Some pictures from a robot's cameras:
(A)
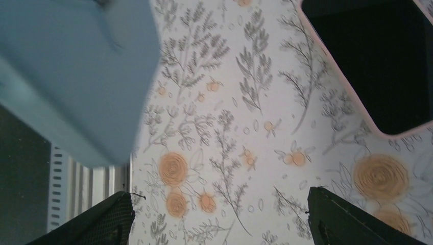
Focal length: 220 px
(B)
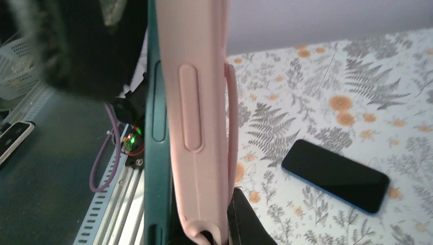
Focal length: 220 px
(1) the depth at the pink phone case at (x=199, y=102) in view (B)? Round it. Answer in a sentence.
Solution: Measured from the camera, the pink phone case at (x=199, y=102) in view (B) is 4 cm away.
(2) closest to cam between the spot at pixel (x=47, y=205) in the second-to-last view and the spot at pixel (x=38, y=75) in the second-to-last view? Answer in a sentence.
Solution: Of the spot at pixel (x=47, y=205) in the second-to-last view and the spot at pixel (x=38, y=75) in the second-to-last view, nearest the camera position is the spot at pixel (x=38, y=75) in the second-to-last view.
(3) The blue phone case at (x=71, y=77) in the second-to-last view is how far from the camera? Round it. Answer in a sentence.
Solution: Judging by eye, the blue phone case at (x=71, y=77) in the second-to-last view is 5 cm from the camera.
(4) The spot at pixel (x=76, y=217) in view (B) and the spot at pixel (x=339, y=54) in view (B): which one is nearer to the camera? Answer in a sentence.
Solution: Of the spot at pixel (x=76, y=217) in view (B) and the spot at pixel (x=339, y=54) in view (B), the one in front from the camera's view is the spot at pixel (x=76, y=217) in view (B).
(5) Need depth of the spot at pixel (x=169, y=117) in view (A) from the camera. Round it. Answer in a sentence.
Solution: The distance from the camera to the spot at pixel (x=169, y=117) in view (A) comes out to 26 cm.
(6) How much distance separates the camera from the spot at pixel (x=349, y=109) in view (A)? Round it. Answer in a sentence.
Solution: Measured from the camera, the spot at pixel (x=349, y=109) in view (A) is 19 cm away.
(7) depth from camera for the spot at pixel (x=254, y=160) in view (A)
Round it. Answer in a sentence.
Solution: The range from the camera to the spot at pixel (x=254, y=160) in view (A) is 22 cm.
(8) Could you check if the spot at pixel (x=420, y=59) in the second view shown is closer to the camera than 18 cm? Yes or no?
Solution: no
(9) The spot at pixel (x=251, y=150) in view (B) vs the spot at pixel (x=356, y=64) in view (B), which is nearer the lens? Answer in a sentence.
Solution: Between the spot at pixel (x=251, y=150) in view (B) and the spot at pixel (x=356, y=64) in view (B), the lens is nearest to the spot at pixel (x=251, y=150) in view (B).
